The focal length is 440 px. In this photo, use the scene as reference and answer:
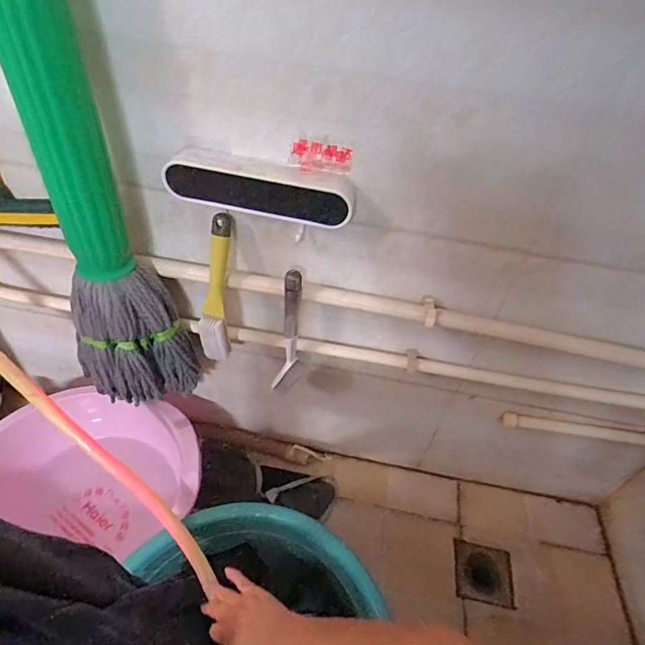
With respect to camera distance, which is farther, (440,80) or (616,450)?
(616,450)

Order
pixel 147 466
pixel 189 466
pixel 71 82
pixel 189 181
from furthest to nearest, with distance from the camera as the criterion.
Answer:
pixel 147 466 → pixel 189 466 → pixel 189 181 → pixel 71 82

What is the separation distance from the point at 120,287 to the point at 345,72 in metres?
0.385

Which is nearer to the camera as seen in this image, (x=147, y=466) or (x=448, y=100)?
(x=448, y=100)

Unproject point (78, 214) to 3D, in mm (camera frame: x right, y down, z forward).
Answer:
(-283, -125, 504)

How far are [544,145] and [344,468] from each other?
706 mm

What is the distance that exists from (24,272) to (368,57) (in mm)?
648

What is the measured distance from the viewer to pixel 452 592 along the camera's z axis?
0.811 meters

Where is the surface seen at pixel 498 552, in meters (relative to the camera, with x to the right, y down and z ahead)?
(0.357, 0.466, 0.881)

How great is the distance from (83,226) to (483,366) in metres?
0.611

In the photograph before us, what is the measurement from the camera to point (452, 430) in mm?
851

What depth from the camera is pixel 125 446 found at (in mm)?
845

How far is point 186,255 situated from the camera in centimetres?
65.6

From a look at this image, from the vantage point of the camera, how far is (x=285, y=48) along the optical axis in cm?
43.8

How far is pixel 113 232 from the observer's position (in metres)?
0.538

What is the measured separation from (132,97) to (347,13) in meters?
0.257

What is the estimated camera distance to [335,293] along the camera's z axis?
0.621 m

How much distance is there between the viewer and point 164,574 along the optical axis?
63.9 centimetres

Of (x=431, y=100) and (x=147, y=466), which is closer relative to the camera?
(x=431, y=100)

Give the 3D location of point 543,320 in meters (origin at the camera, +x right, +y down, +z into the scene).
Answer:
(0.329, -0.003, 0.650)

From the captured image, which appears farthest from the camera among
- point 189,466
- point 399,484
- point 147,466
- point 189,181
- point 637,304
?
point 399,484

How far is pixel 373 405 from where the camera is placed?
0.829 m

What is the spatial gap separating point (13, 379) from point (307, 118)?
533 mm
